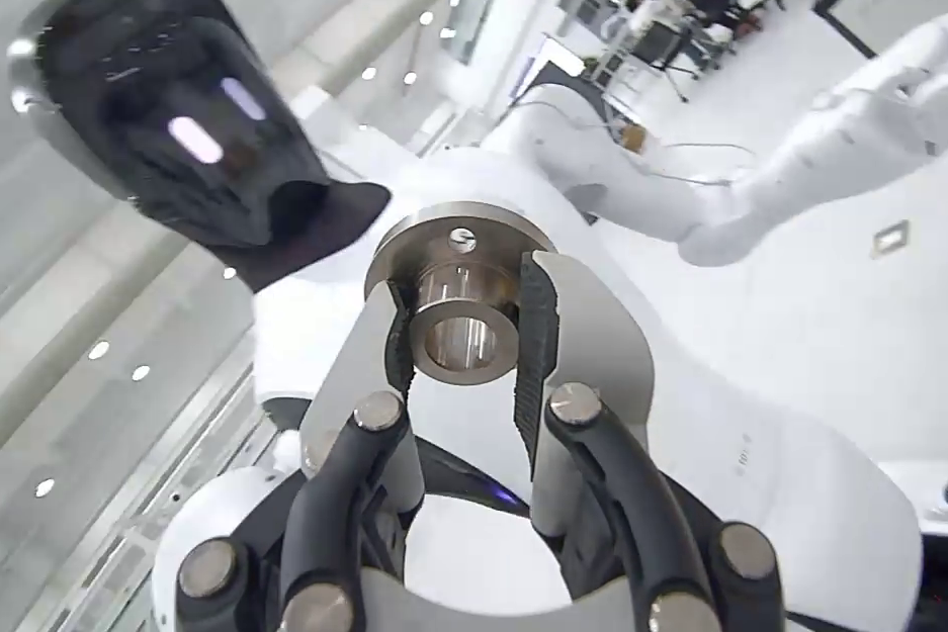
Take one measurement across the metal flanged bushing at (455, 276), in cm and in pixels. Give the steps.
Real span ≈ 4.9 cm
Edge pixels: (425, 372), (479, 202)
Span in the image = √((479 - 425)² + (372 - 202)²) = 178 px
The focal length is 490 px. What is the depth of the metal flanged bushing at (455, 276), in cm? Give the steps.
Depth = focal length · real span / span in the image = 490 · 4.9 / 178 = 13.5 cm
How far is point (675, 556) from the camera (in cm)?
6.5
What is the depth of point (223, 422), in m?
5.421
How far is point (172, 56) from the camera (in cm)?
33.1
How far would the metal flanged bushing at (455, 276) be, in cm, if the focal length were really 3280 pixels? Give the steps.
Depth = focal length · real span / span in the image = 3280 · 4.9 / 178 = 90.3 cm
